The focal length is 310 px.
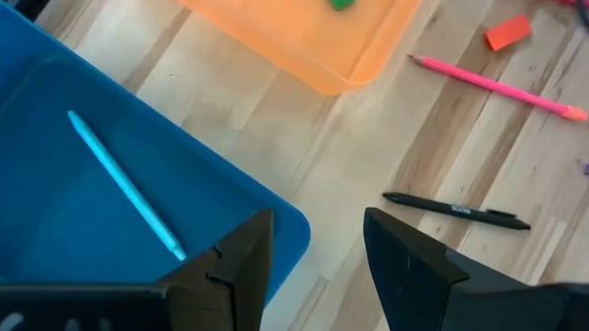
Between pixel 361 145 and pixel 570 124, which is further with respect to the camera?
pixel 570 124

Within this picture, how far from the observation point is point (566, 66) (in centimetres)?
29.9

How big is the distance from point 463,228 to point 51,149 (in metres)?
0.358

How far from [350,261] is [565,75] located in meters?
0.279

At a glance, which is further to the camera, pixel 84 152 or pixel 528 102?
pixel 528 102

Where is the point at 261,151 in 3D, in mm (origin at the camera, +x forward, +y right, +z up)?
(263, -28, 12)

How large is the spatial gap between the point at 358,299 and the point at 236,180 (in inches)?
5.86

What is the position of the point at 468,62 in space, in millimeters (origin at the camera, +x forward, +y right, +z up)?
(287, 163, 97)

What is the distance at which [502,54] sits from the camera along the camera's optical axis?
29.2cm

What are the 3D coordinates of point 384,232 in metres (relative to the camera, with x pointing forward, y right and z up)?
(0.087, 0.026, -0.019)

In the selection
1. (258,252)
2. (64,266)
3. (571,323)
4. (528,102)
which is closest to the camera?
(571,323)

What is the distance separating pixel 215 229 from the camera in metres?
0.256

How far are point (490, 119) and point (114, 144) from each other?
33.5cm

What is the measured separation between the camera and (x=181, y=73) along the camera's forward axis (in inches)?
10.16

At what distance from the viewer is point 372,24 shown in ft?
0.912

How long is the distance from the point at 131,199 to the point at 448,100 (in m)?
0.289

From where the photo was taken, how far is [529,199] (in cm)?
28.9

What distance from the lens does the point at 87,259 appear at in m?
0.243

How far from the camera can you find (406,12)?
27.5 centimetres

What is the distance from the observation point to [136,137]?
25.1cm

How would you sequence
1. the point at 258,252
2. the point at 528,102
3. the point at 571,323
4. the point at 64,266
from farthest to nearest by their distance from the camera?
the point at 528,102, the point at 64,266, the point at 258,252, the point at 571,323

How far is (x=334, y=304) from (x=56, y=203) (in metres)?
0.243
